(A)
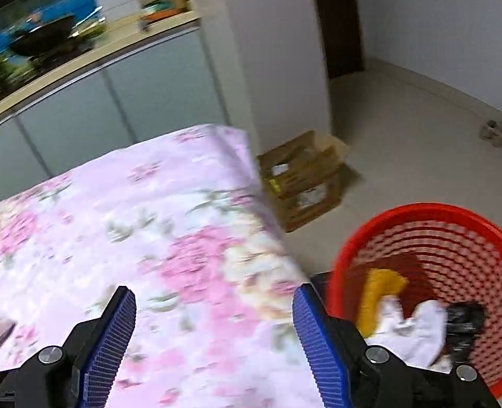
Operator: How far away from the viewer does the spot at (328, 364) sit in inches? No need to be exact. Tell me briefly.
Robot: About 3 inches from the camera.
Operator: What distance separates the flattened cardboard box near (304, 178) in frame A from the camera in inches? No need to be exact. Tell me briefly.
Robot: Approximately 44 inches.
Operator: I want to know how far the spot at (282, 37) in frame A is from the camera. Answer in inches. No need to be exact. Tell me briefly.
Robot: Estimated at 38 inches.
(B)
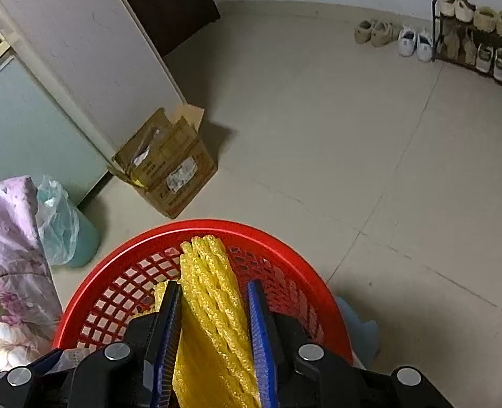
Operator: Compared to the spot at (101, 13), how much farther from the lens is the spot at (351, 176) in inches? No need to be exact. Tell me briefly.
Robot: 10 inches.
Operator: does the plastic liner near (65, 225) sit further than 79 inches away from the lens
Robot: no
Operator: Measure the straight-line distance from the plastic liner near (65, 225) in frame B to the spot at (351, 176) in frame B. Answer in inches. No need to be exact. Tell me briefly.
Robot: Just about 38 inches.
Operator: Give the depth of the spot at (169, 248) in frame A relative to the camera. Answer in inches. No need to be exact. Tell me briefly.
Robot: Somewhere near 12 inches.
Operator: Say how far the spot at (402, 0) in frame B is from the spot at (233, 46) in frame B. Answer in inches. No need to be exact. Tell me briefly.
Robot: About 39 inches.
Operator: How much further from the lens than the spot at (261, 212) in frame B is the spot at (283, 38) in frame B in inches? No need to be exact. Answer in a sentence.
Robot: It's 23 inches deeper.
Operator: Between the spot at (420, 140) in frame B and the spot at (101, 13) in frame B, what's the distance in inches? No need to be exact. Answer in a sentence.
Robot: I'd say 43 inches.
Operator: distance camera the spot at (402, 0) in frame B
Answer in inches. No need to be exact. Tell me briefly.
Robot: 50 inches from the camera.
